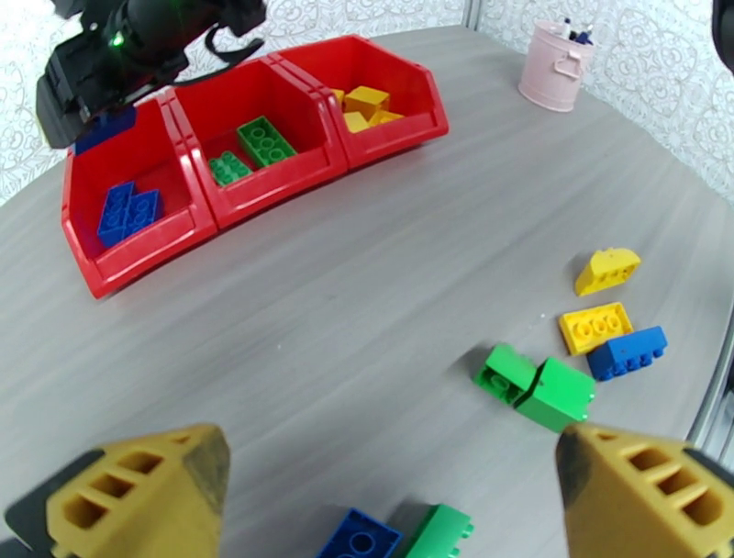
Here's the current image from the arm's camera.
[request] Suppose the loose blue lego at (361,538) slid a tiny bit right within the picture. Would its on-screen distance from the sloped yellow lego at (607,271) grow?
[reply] no
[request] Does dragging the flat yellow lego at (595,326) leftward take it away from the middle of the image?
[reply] no
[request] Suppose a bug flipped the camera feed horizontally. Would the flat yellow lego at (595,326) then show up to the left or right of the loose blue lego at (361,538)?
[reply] left
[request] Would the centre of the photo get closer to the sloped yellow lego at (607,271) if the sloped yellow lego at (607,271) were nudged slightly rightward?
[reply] no
